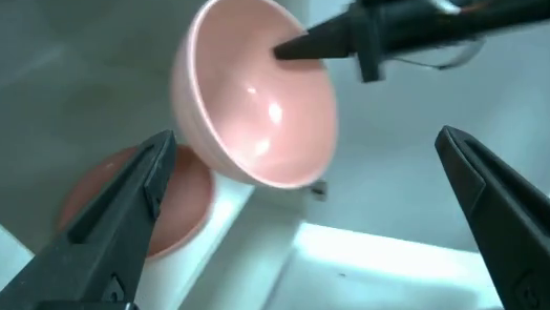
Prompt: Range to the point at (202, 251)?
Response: About 35.6cm.

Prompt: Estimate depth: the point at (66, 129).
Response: Maybe 51.1cm.

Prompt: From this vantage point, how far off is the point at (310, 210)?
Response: 66.9cm.

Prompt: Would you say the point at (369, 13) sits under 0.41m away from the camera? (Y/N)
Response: Y

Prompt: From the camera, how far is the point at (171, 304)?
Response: About 31.8cm.

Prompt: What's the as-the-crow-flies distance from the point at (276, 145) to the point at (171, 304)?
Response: My estimate is 17.6cm.

